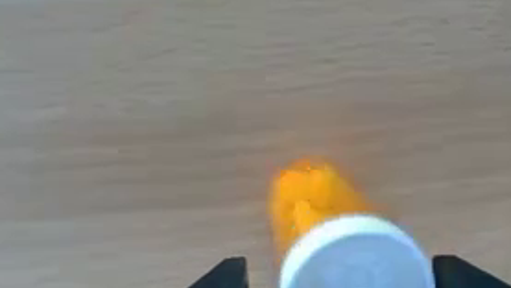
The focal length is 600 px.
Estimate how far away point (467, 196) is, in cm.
16.4
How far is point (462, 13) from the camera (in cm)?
15.3
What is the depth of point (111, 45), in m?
0.146
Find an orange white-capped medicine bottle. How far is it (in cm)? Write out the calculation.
Location: (356, 268)
Endpoints: (280, 272), (425, 255)
Span in the image = sqrt((425 - 280)**2 + (272 - 255)**2) = 146 px
Physical span ~ 2.4 cm
Depth = focal length * physical span / span in the image = 600 * 2.4 / 146 = 9.9 cm
